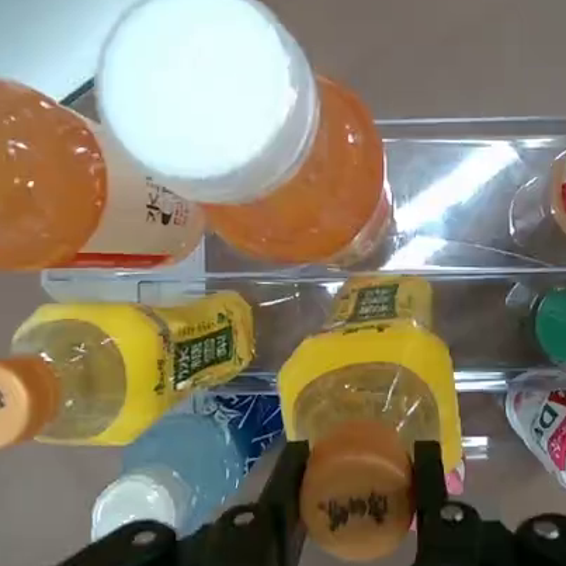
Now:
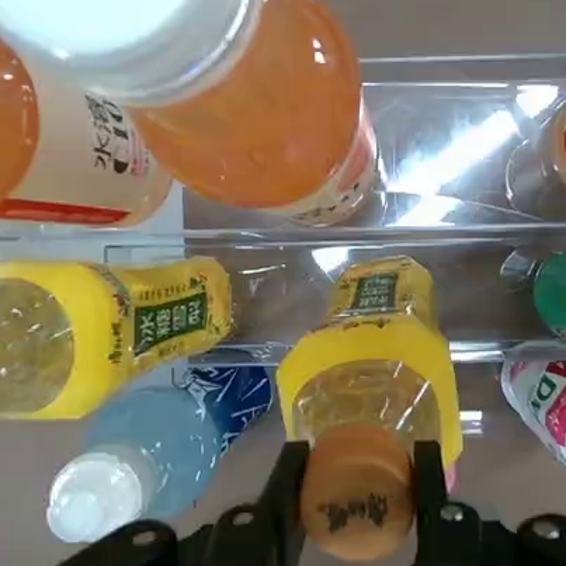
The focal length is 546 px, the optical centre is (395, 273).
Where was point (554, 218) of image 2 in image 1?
[553, 262]
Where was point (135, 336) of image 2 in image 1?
[174, 369]
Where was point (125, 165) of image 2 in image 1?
[169, 216]
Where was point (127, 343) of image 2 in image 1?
[168, 376]
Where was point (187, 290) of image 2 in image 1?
[216, 324]
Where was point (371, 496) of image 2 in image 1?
moved
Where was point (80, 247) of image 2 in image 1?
[120, 285]
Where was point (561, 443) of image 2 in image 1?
[562, 468]
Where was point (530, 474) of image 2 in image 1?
[534, 498]
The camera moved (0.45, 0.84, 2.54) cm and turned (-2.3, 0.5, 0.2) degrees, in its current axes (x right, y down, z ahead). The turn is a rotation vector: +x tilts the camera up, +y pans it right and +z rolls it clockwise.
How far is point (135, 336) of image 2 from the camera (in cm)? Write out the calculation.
Same point in image 1: (174, 369)
Lens distortion: small
Corrected for the turn = (174, 369) rotated by (2.3, -0.5, -0.2) degrees = (170, 348)
Shift in x = 170 - 135 = 35 px
Pixels from centre = 170 - 395 = -225 px
Depth = (focal length * move right - pixels from centre * move ahead) / shift = (546 * 0.45 - (-225) * 2.54) / 35 = (245.7 - (-571.5)) / 35 = 817.2 / 35 = 23.3 cm
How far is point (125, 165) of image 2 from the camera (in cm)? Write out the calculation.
Same point in image 1: (169, 216)
Lens distortion: small
Corrected for the turn = (169, 216) rotated by (2.3, -0.5, -0.2) degrees = (162, 194)
Shift in x = 162 - 125 = 37 px
Pixels from centre = 162 - 395 = -233 px
Depth = (focal length * move right - pixels from centre * move ahead) / shift = (546 * 0.45 - (-233) * 2.54) / 37 = (245.7 - (-591.82)) / 37 = 837.52 / 37 = 22.6 cm
